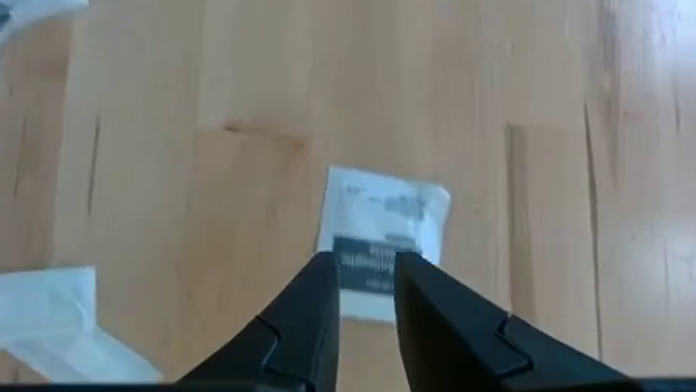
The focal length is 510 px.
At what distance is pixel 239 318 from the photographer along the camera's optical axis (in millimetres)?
182

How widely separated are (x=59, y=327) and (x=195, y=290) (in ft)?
0.148

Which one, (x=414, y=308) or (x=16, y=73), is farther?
(x=16, y=73)

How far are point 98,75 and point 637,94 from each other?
0.242 metres

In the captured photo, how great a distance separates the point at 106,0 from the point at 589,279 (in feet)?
0.752

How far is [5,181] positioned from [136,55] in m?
0.063

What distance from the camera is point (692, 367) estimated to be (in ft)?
0.784

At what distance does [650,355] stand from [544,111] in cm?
12.1

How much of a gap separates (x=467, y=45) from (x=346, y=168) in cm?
8.1

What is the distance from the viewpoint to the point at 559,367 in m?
0.063

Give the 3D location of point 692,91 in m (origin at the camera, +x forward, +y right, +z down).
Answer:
(0.261, 0.175, -0.053)

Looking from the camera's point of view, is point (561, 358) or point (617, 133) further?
point (617, 133)

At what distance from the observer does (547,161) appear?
23.0 cm

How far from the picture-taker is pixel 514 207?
0.222m

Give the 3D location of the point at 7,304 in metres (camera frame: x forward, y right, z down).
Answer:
(0.161, -0.112, 0.035)

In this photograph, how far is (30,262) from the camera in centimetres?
16.5

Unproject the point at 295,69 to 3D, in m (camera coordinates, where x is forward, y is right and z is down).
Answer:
(0.200, -0.021, -0.050)

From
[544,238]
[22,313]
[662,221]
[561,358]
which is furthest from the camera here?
[662,221]

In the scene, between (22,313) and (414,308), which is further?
(22,313)

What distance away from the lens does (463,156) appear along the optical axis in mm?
218

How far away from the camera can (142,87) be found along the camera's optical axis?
182 millimetres

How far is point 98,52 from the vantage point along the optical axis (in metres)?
0.179

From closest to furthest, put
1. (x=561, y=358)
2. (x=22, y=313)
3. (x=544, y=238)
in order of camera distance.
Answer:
1. (x=561, y=358)
2. (x=22, y=313)
3. (x=544, y=238)
